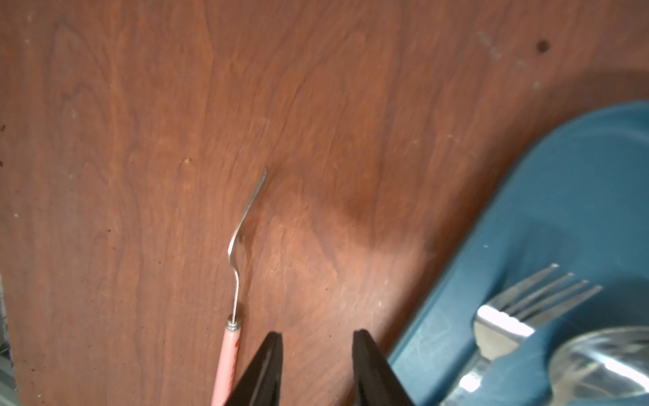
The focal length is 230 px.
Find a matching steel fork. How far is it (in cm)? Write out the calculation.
Location: (508, 319)
Edge pixels: (485, 303), (519, 345)
Size in pixels = sqrt((519 - 485)**2 + (345 - 303)**2) = 54 px
True size ~ 2.5 cm
Depth = focal length * true size / size in pixels = 230 * 2.5 / 54 = 10.6 cm
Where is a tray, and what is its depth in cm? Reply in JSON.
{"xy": [566, 213], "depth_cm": 9.8}
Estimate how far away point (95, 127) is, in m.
0.146
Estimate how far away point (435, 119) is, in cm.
10.2
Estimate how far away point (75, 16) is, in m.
0.131
